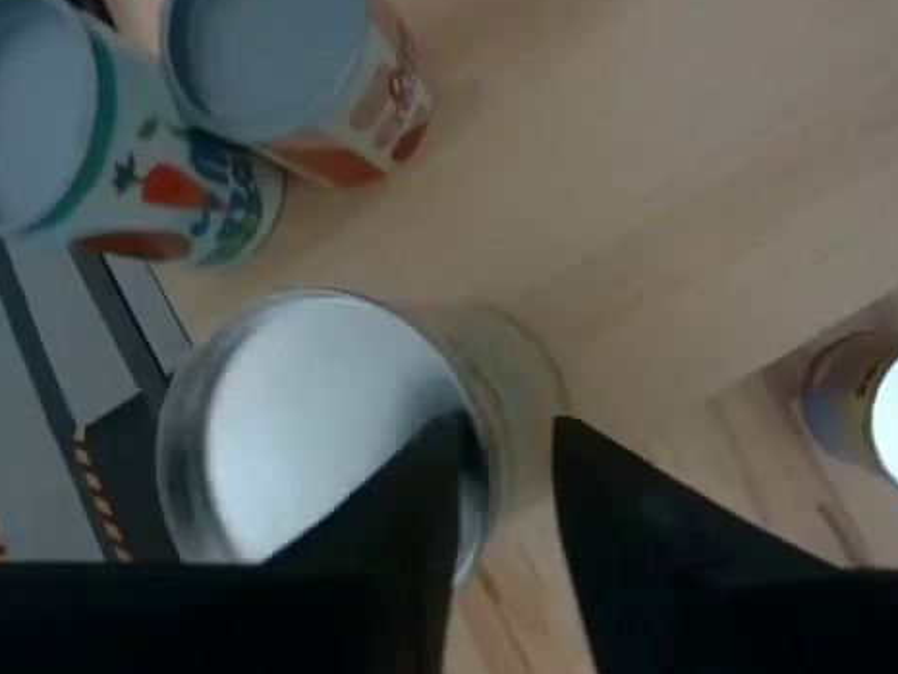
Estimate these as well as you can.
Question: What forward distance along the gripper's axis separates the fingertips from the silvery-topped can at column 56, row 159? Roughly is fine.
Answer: 0.07m

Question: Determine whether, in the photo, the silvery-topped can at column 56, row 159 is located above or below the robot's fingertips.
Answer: above

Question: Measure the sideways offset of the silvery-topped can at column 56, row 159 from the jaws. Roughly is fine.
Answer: left: 0.12m

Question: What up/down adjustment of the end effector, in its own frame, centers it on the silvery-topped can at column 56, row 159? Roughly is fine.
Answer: up: 0.04m

